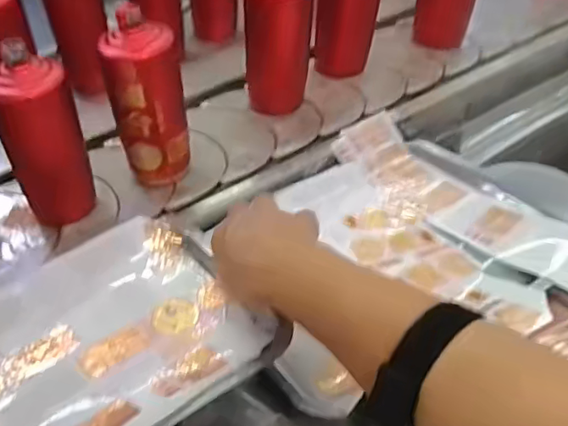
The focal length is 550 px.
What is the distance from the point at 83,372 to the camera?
40.9 centimetres

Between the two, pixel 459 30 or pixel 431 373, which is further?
pixel 459 30

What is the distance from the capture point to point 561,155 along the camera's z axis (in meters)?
0.828

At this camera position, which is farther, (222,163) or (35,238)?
(222,163)

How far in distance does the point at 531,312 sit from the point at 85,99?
2.221ft

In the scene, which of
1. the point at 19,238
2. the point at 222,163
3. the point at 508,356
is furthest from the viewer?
the point at 222,163

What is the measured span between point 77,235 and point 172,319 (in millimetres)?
195

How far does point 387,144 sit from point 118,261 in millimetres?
361

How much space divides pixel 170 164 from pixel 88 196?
101mm

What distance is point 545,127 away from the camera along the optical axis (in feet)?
2.545

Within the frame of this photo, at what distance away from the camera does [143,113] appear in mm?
576

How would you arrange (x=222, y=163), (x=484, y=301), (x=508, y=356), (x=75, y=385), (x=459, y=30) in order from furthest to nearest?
(x=459, y=30) > (x=222, y=163) > (x=484, y=301) > (x=75, y=385) > (x=508, y=356)

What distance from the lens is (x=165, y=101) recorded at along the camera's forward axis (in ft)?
1.942

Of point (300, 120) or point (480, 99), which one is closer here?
point (300, 120)

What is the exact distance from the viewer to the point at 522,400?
0.845ft

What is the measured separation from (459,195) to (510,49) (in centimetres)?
34.5

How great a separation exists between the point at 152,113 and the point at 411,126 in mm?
324

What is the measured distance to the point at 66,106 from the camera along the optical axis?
542 millimetres

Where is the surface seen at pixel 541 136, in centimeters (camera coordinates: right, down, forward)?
(32.9, -9.6, 78.7)

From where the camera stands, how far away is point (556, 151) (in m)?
0.817

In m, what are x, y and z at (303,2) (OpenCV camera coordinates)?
(0.017, -0.248, 0.681)

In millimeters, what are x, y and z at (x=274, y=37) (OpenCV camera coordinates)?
(-17, -213, 696)

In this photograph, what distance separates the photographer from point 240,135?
0.727 metres
